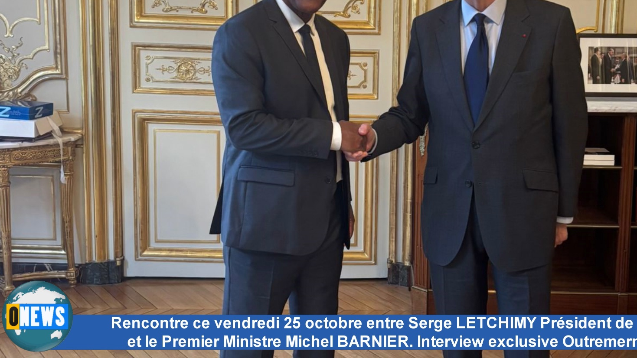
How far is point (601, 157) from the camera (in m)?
3.42
